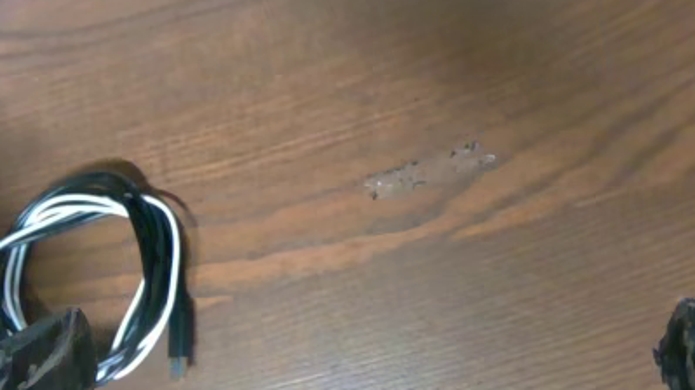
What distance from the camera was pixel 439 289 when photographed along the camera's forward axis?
0.338 metres

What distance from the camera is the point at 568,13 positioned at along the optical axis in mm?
350

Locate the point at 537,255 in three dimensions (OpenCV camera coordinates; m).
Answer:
(0.112, 0.035, 0.331)

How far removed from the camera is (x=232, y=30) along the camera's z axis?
388 millimetres

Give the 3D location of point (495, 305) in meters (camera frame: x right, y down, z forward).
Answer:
(0.087, 0.064, 0.331)

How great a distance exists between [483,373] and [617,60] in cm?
20.7

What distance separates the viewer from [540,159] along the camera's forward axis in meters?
0.339

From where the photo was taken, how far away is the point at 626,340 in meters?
0.316

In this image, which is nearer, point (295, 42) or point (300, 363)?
point (300, 363)

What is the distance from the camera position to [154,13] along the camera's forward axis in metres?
0.401

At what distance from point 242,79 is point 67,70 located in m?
0.132

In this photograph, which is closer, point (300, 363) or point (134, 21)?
point (300, 363)

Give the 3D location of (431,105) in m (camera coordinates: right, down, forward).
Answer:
(0.053, -0.057, 0.356)

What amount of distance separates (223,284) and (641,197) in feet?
0.847

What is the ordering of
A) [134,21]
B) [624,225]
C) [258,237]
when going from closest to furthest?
[624,225] < [258,237] < [134,21]

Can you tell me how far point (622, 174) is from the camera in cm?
32.9

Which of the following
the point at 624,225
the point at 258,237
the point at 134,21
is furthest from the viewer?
the point at 134,21

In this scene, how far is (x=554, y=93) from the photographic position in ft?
1.128

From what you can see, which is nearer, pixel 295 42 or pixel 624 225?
pixel 624 225

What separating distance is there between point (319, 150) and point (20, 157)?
8.42 inches

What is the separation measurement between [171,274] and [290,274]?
0.233 feet

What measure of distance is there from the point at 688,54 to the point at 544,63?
0.284 ft

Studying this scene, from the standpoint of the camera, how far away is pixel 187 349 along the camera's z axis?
1.159 feet
